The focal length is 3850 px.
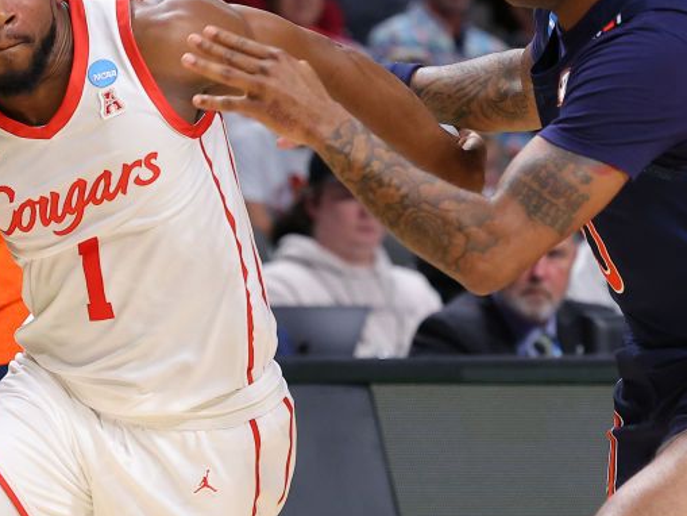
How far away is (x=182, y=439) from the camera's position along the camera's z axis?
815cm

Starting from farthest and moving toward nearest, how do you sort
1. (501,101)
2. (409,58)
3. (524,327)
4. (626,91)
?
(409,58) → (524,327) → (501,101) → (626,91)

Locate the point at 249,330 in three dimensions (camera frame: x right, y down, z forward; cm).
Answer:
(-20, 16, 830)

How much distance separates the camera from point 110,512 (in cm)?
811

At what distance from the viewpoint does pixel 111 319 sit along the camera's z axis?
8.18 metres

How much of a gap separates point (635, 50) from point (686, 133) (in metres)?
0.20

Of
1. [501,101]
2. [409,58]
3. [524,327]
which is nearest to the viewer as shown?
[501,101]

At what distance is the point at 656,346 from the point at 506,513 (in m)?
2.36

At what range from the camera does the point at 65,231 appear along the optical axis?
812 centimetres

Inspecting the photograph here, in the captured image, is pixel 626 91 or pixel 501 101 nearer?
pixel 626 91

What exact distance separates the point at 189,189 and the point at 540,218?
2.73 feet

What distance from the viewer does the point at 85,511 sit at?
27.0 ft

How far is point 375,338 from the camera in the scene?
14.3m

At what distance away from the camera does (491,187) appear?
16.2 metres

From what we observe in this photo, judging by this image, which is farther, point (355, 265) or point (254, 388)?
point (355, 265)

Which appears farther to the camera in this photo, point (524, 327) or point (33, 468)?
point (524, 327)

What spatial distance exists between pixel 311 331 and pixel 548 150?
4.54 meters

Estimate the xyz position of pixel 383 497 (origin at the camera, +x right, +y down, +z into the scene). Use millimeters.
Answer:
(114, 673, 10820)

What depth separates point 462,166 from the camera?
8.86m

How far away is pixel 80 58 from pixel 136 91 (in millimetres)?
141

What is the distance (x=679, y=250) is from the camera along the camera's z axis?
27.1 ft

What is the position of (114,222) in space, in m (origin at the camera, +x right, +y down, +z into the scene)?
(-0.48, -0.08, 8.07)

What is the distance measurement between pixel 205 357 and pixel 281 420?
0.34 m
